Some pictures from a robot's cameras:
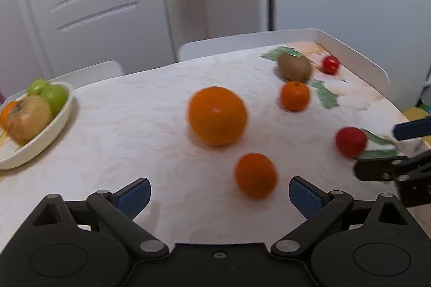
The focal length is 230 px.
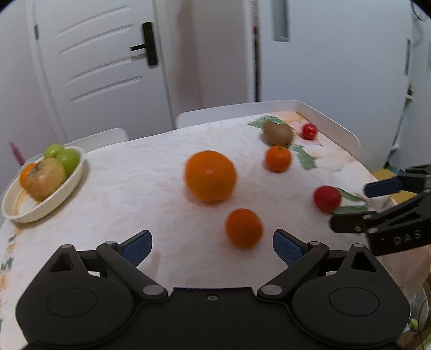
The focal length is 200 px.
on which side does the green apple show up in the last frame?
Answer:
left
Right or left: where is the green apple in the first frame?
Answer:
left
